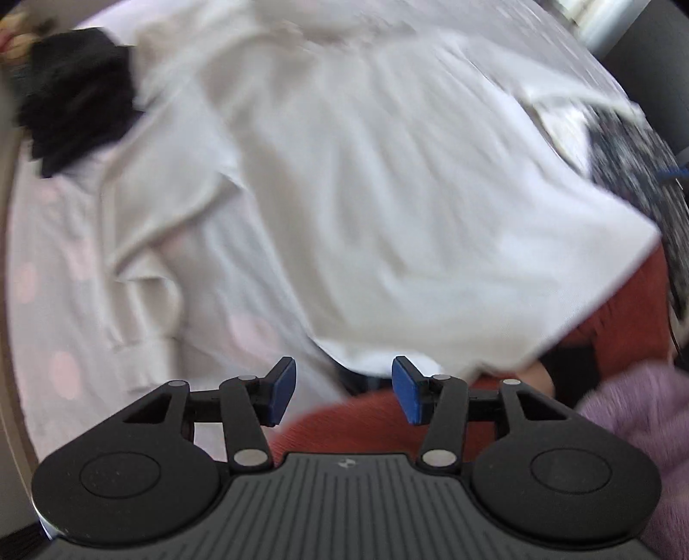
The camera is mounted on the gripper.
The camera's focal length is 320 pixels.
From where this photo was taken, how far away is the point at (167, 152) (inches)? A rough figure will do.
Roughly 15 inches.
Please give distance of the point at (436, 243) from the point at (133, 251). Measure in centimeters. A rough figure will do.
Roughly 40 centimeters.
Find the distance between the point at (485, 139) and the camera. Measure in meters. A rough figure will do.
Roughly 0.44 meters.
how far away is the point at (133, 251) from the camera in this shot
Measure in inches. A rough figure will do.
Roughly 14 inches.
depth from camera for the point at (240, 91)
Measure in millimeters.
Roughly 405 millimeters.
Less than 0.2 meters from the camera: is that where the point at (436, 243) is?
No.
